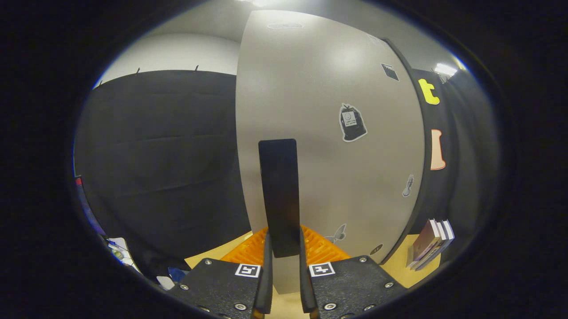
> What's the depth of the point at (x=286, y=185) in this frame? Use centimeters.
~11.5 cm.
> What's the depth of the point at (x=290, y=188) in this frame? Use centimeters.
~11.6 cm.
> What's the depth of the point at (x=271, y=180) in this frame? Use centimeters.
~11.4 cm.
> Tell me how far it is between the point at (x=286, y=185) and the point at (x=271, y=180). Use centimeters.
~1.3 cm.
